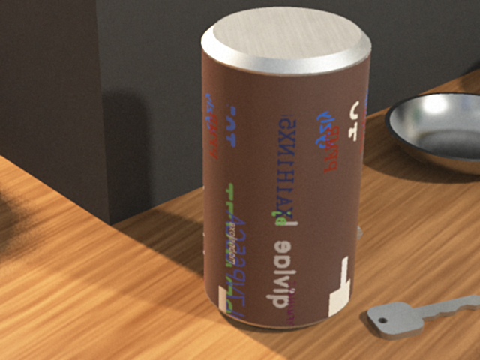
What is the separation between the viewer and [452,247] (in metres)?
0.483

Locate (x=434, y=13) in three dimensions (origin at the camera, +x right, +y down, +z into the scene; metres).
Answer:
(0.120, -0.103, 0.623)

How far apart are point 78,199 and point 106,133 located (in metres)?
0.053

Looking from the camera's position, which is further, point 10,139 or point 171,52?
point 10,139

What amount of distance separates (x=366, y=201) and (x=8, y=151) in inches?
7.76

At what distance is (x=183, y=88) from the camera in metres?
0.499

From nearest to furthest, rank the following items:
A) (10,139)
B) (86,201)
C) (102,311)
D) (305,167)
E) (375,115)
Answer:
(305,167) → (102,311) → (86,201) → (10,139) → (375,115)

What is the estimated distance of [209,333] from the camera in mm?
423

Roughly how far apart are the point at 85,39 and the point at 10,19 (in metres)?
0.066

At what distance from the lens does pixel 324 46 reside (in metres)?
0.378

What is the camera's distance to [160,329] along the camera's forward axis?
16.72 inches

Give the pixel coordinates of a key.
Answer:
(412, 319)

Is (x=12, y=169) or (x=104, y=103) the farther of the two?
(x=12, y=169)

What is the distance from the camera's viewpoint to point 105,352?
1.347 ft

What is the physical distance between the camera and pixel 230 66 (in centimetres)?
37.2

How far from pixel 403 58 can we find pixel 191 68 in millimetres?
173

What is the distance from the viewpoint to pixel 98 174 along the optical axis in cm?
49.0

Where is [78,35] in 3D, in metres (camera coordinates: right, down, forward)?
(-0.074, -0.066, 0.463)
